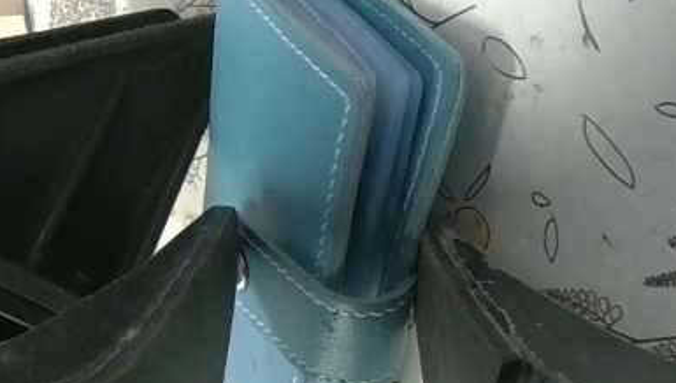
How far does pixel (x=115, y=37) sit from the card holder @ (x=295, y=109), in meters?

0.059 m

Estimate the depth separation of pixel (x=115, y=37) relative to the card holder @ (x=295, y=109). Use meters.

0.034 m

Pixel (x=541, y=331) from pixel (x=258, y=148), distance, in meters?

0.080 m

Compute the norm of the vector from pixel (x=236, y=187) to pixel (x=30, y=20). Use meters.

0.259 m

